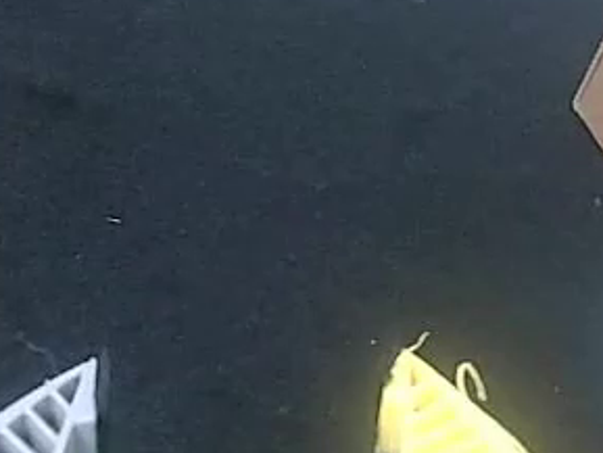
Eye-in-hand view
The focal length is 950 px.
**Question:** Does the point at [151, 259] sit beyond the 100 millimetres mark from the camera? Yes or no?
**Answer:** Yes

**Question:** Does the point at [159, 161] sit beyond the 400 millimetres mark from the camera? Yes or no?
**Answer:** No

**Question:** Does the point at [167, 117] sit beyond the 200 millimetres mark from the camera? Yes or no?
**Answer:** Yes

